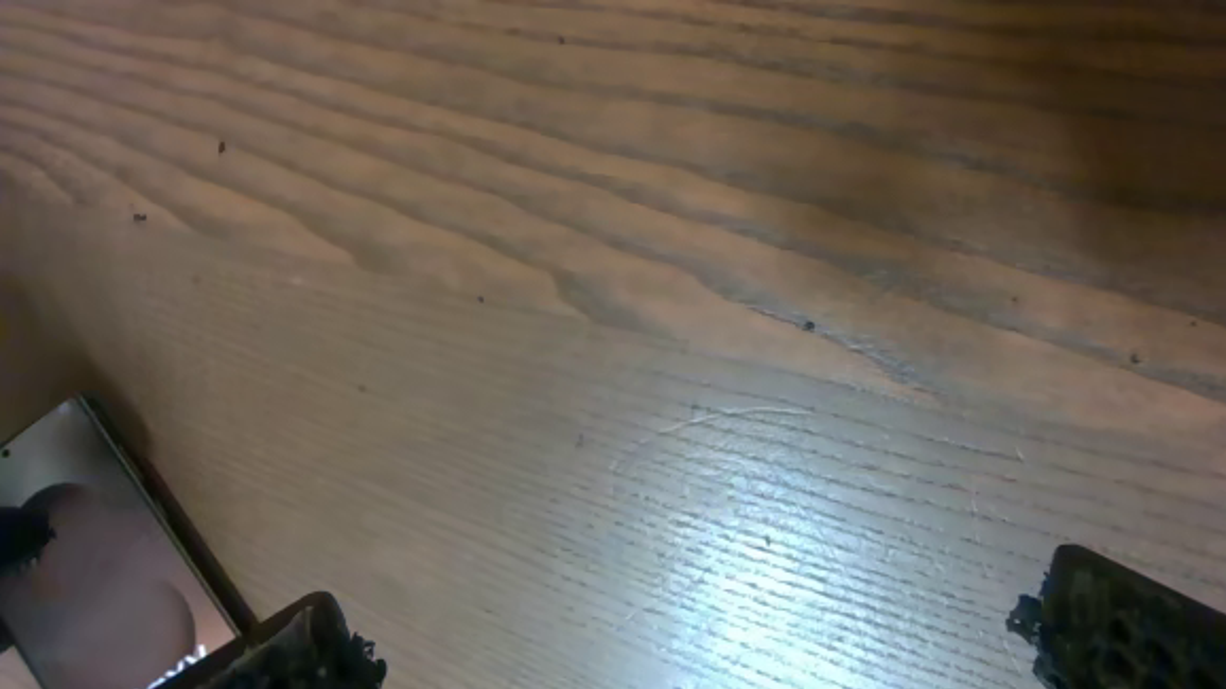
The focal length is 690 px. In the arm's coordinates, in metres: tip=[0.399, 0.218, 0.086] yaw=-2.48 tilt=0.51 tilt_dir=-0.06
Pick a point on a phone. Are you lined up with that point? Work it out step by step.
Phone: at (117, 611)
Going straight down, the gripper lands at: (809, 477)
Gap right in the image ≈ -0.295 m
Gap up in the image ≈ -0.087 m
Image right, in the arm's axes = (cos(yaw), sin(yaw)) = (cos(-2.48), sin(-2.48)) = (-0.789, -0.614)
Image up, in the arm's axes = (-sin(yaw), cos(yaw)) = (0.614, -0.789)
Move = gap right × image right + gap up × image up = -0.295 × (-0.789, -0.614) + (-0.087) × (0.614, -0.789) = (0.179, 0.250) m
Goal = tip + move = (0.399, 0.218) + (0.179, 0.250) = (0.578, 0.468) m
Length of the move = √(0.179² + 0.250²) = 0.307 m
Lined up (within 0.02 m)? 0.307 ≥ 0.02, so no
